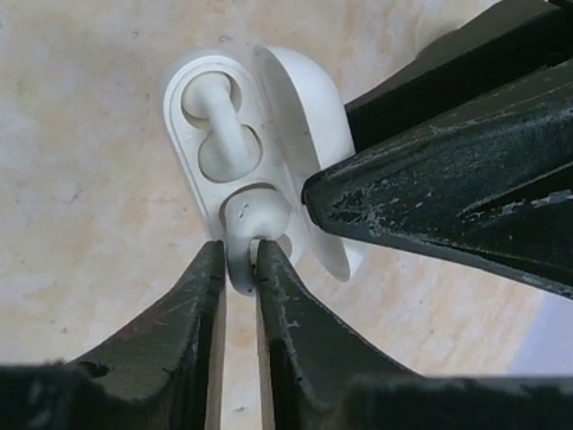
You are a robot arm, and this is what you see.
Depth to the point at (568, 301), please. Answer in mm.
The depth is 689 mm.
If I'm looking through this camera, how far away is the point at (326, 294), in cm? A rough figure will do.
41 cm, roughly.
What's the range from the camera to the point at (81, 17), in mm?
About 233 mm from the camera.
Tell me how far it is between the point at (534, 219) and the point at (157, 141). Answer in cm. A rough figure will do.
Roughly 19 cm.
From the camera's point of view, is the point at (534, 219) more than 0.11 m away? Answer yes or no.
yes
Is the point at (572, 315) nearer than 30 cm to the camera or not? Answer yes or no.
no
